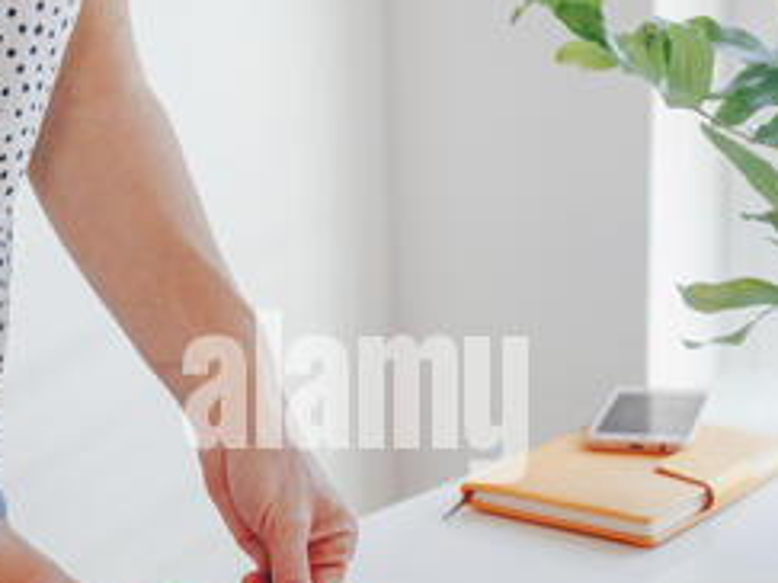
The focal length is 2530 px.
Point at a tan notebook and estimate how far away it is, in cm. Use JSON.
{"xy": [629, 485], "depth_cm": 174.7}
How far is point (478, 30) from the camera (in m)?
2.48
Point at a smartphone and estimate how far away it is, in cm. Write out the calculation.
Pixel: (648, 421)
Opposite edges: (587, 434), (702, 408)
Apparent size = sqrt((702 - 587)**2 + (434 - 408)**2) = 118 px
Physical size ~ 8.7 cm
Depth = focal length * physical size / apparent size = 2530 * 8.7 / 118 = 186.5 cm
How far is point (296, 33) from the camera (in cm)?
245.4
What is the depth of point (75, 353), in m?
2.24
